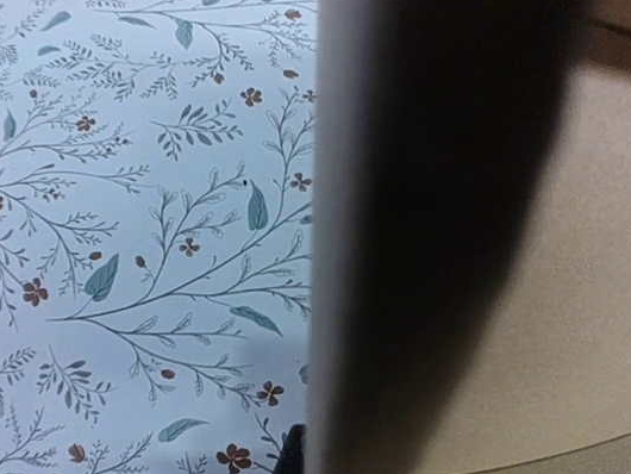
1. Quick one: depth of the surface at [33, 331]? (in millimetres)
I'd estimate 211 mm.
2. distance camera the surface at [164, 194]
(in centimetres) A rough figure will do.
I'd say 26 cm.
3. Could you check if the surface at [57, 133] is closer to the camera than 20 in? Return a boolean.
true
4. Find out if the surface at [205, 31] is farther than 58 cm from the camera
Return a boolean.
false
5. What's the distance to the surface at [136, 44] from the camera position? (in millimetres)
The depth is 290 mm.
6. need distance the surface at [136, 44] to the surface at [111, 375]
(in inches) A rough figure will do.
It comes to 10 in.
